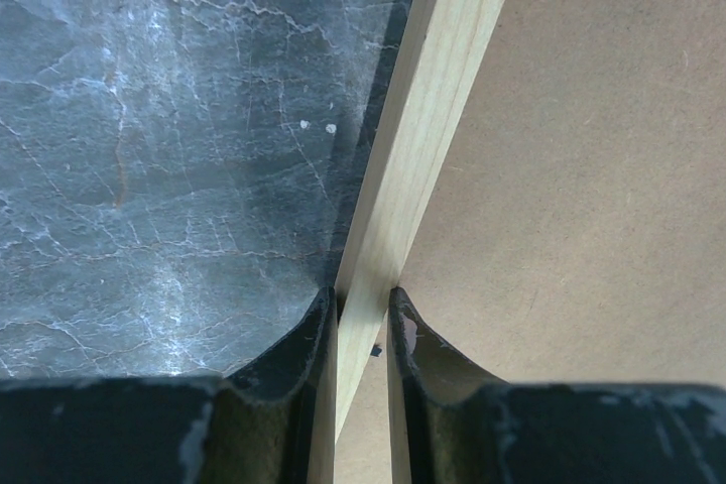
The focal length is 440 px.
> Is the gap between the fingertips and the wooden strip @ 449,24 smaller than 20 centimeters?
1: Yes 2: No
1
